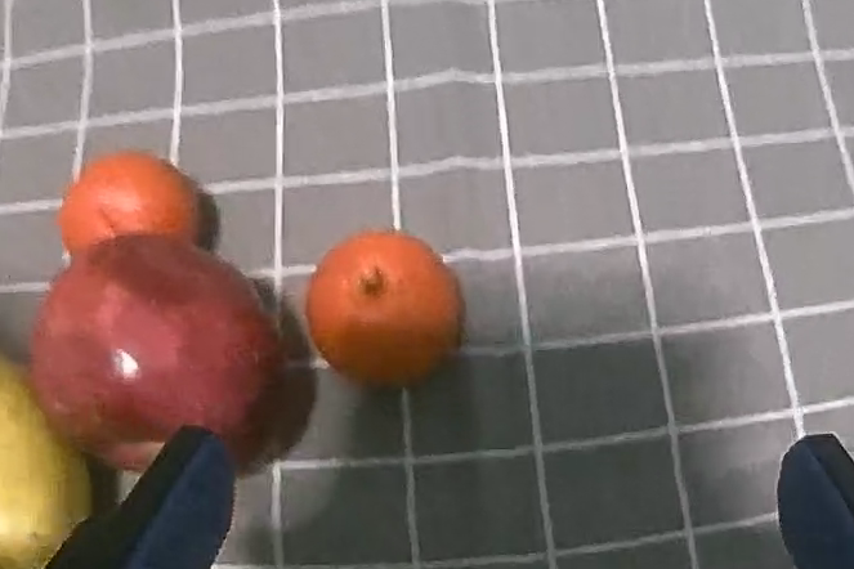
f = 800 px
**Is a leftward sweep from the image centre the one that risks meeting the dark red apple at (152, 339)?**
yes

**When shrinking the frame from the right edge only, which survives the crop longest, the dark red apple at (152, 339) or the orange at (381, 299)?**
the dark red apple

